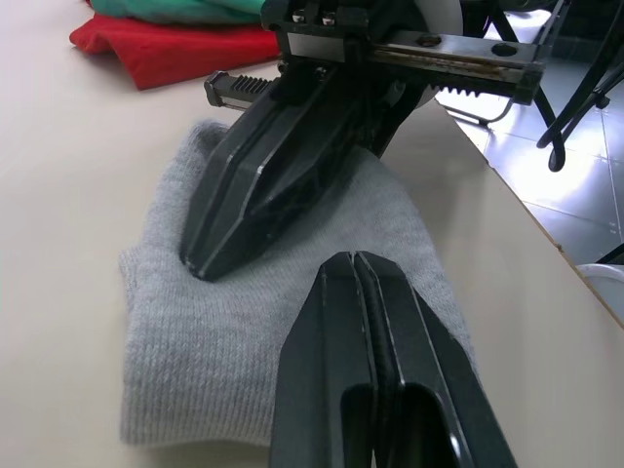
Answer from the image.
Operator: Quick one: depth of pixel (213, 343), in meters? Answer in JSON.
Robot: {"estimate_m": 0.080}
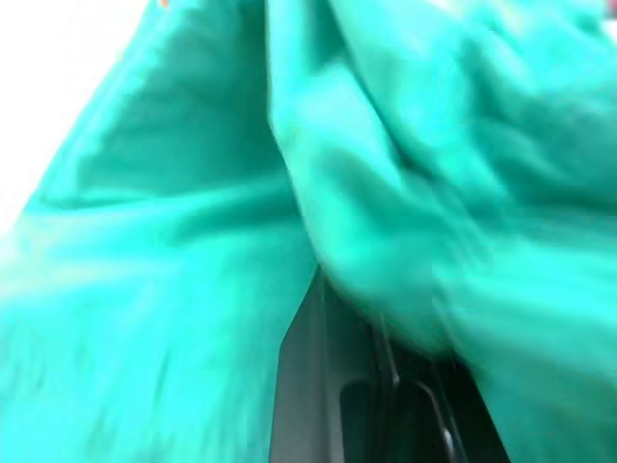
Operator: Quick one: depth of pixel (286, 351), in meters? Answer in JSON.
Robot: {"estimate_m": 0.063}
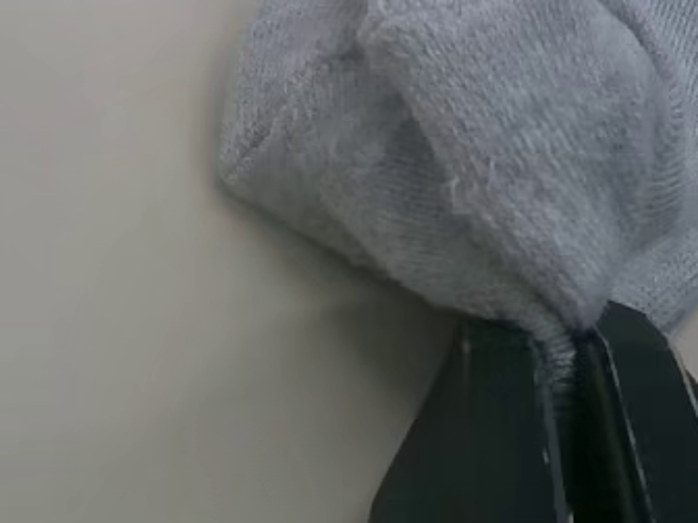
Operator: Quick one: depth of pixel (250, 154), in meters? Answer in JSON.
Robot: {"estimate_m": 0.095}
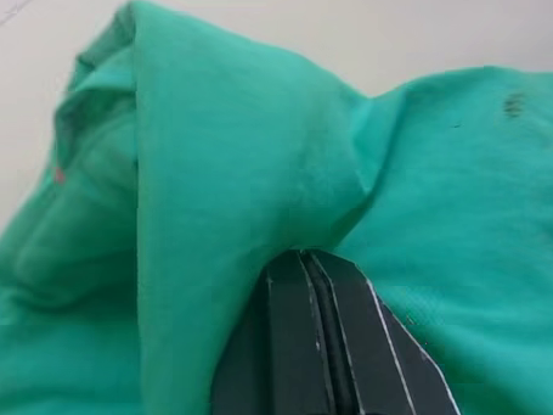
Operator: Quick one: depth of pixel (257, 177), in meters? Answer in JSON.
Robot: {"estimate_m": 0.079}
